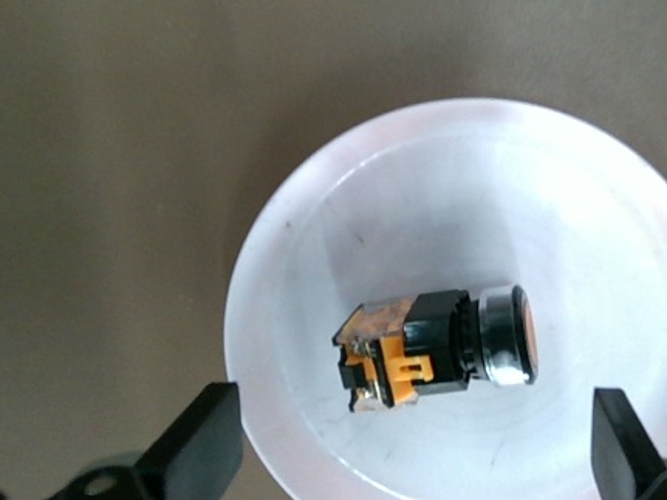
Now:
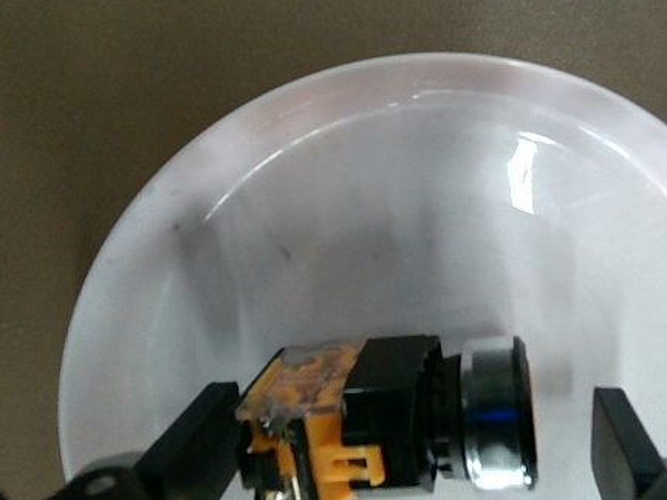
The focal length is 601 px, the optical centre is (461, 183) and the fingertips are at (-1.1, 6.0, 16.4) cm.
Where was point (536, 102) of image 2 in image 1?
[524, 126]
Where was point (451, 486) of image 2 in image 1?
[478, 384]
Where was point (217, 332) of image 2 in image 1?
[318, 293]
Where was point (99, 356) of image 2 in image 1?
[244, 312]
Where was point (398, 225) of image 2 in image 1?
[434, 215]
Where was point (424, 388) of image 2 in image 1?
[455, 320]
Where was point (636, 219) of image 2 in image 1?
[603, 202]
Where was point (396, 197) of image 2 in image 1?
[433, 196]
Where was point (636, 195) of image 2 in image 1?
[603, 188]
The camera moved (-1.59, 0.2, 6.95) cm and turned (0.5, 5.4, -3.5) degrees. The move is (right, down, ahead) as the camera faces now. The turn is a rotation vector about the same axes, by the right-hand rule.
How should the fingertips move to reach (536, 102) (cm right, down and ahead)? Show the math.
Same point in image 1: (524, 126)
Lens distortion: small
With the camera's turn undone = (524, 126) rotated by (-0.5, -5.4, 3.5) degrees = (470, 134)
Shift in x = 470 - 536 = -66 px
Pixels from centre = 470 - 461 = 9 px
Depth = (focal length * move right - pixels from centre * move ahead) / shift = (601 * (-1.59) - 9 * 6.95) / (-66) = (-955.59 - 62.55) / (-66) = -1018.14 / (-66) = 15.4 cm
Right of the camera = (x - centre x) * depth / focal length = (536 - 461) * 15.4 / 601 = 1.9 cm
Down from the camera = (y - centre y) * depth / focal length = (102 - 183) * 15.4 / 601 = -2.1 cm
Offset = (right, down, depth) - fingertips = (1.9, -2.1, 15.4) - (-1.1, 6.0, 16.4) = (3.0, -8.1, -1.0) cm
If I closed now, would that point be between the fingertips? no
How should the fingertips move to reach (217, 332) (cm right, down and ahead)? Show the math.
Same point in image 1: (318, 293)
Lens distortion: small
With the camera's turn undone = (318, 293) rotated by (-0.5, -5.4, 3.5) degrees = (249, 291)
Shift in y = 291 - 332 = -41 px
Pixels from centre = 291 - 183 = 108 px
Depth = (focal length * move down - pixels from centre * move ahead) / shift = (601 * 0.2 - 108 * 6.95) / (-41) = (120.2 - 750.6) / (-41) = -630.4 / (-41) = 15.4 cm
Right of the camera = (x - centre x) * depth / focal length = (217 - 461) * 15.4 / 601 = -6.3 cm
Down from the camera = (y - centre y) * depth / focal length = (332 - 183) * 15.4 / 601 = 3.8 cm
Offset = (right, down, depth) - fingertips = (-6.3, 3.8, 15.4) - (-1.1, 6.0, 16.4) = (-5.2, -2.2, -1.0) cm
If I closed now, would that point be between the fingertips? no
